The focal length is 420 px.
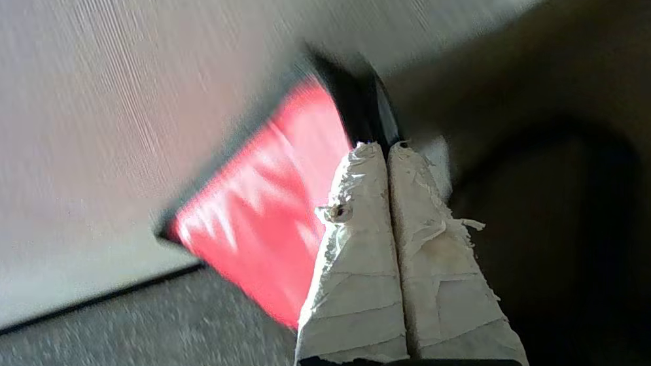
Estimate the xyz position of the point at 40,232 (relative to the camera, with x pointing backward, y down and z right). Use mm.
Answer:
(-313, 36, -205)

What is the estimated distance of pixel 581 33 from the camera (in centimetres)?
22.5

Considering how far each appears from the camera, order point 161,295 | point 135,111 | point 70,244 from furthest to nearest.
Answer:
point 161,295
point 70,244
point 135,111

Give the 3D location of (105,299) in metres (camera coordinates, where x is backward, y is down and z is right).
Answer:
(-0.726, 0.197, -0.371)

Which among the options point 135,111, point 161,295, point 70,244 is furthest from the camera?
point 161,295

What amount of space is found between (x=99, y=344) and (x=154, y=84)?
667 millimetres

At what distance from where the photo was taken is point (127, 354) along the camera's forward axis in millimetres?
707

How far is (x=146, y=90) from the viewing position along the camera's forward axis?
18.8 cm

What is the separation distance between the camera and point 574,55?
23.3 cm

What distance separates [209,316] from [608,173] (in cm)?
69.6

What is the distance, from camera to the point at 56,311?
698mm

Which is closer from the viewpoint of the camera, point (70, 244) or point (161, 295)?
point (70, 244)

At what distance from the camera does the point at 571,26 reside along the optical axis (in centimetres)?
22.5

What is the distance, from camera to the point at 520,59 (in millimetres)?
250

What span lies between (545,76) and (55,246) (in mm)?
391

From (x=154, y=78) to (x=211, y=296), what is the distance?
66.2cm

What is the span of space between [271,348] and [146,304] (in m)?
0.234

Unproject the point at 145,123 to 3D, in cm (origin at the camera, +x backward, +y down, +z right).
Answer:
(-21.4, -3.0, -8.9)

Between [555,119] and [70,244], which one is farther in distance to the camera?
[70,244]

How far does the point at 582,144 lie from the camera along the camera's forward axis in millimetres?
238

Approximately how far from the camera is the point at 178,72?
181 millimetres

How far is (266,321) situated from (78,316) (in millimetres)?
309

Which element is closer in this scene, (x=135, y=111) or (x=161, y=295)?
(x=135, y=111)
